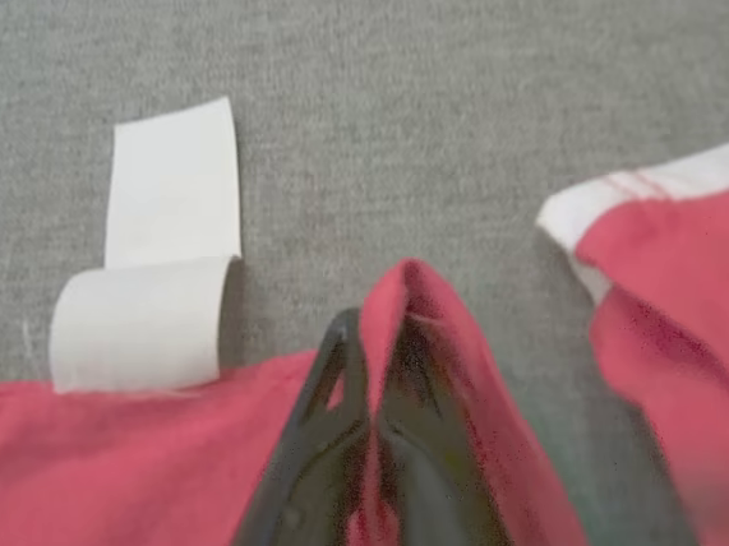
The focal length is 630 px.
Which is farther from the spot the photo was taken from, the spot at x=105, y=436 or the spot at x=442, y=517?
the spot at x=105, y=436
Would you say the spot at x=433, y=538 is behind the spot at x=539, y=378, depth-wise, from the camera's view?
no
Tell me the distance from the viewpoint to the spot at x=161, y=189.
approx. 120 mm
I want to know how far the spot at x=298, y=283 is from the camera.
approx. 110 mm
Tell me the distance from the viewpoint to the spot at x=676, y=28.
approx. 123 mm
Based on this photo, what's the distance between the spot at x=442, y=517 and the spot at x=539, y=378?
approx. 42 mm
